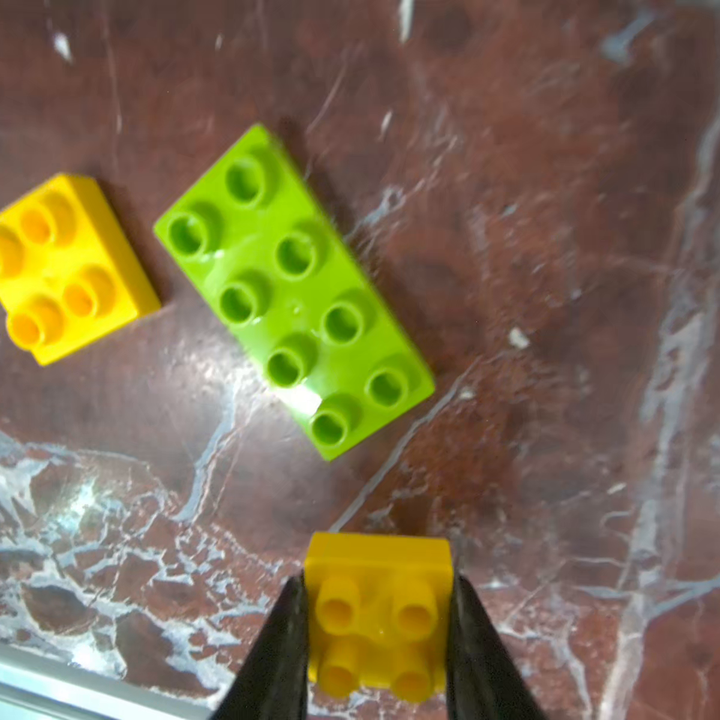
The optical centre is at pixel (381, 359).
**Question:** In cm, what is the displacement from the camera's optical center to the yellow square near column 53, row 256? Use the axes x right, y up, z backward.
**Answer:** (-7.3, 2.2, -9.2)

